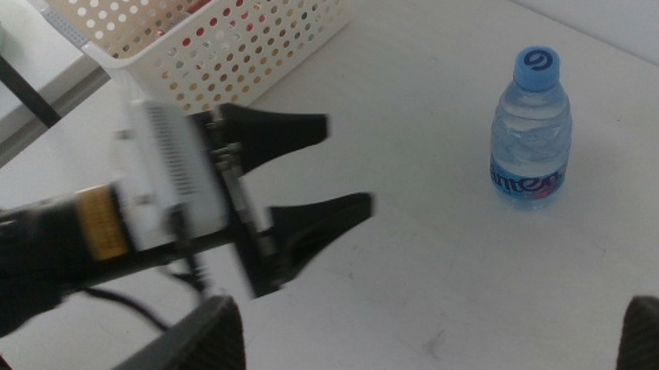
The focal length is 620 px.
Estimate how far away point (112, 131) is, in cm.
66.2
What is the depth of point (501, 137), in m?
0.491
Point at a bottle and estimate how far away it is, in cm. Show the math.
Location: (531, 126)
Edge pixels: (491, 126), (570, 129)
Span in the image = √((570 − 491)² + (129 − 126)²) = 79 px
Real span ≈ 6.1 cm
Distance from the camera = focal length × real span ÷ span in the image = 620 × 6.1 ÷ 79 = 47.9 cm
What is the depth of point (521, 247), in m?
0.536
